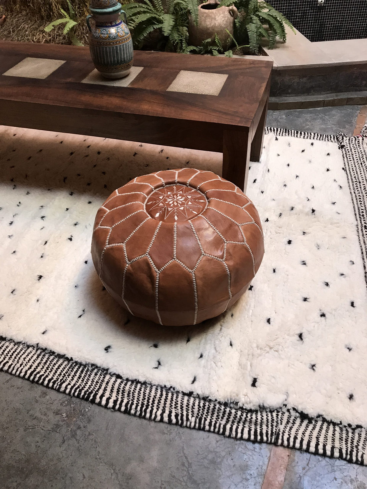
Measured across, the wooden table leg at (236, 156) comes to 0.3 feet.
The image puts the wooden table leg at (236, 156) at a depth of 6.5 feet.
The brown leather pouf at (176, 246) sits 5.4 feet from the camera.
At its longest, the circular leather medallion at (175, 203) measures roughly 0.6 feet.
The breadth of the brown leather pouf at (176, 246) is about 1.7 feet.
